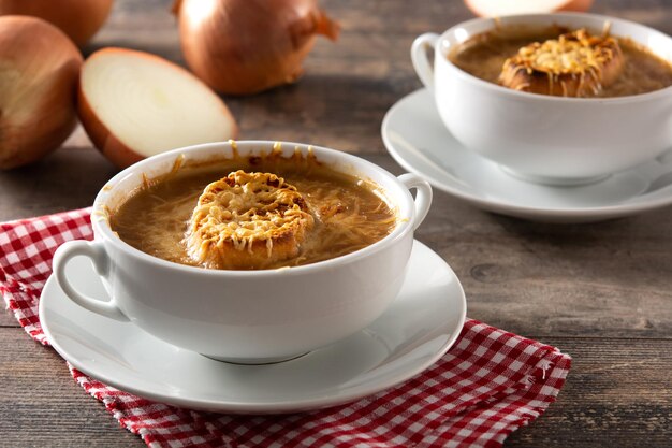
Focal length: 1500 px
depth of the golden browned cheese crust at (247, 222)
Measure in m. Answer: 0.577 m
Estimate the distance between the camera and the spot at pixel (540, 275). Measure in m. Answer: 0.691 m
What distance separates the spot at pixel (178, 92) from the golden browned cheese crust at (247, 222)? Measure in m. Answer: 0.266 m
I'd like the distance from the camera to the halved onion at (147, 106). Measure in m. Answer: 0.804 m
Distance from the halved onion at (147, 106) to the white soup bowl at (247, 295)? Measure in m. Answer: 0.288 m
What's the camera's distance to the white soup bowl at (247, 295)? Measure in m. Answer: 0.539 m
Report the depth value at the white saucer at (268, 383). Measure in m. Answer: 0.563 m
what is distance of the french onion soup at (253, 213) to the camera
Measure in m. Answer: 0.584 m
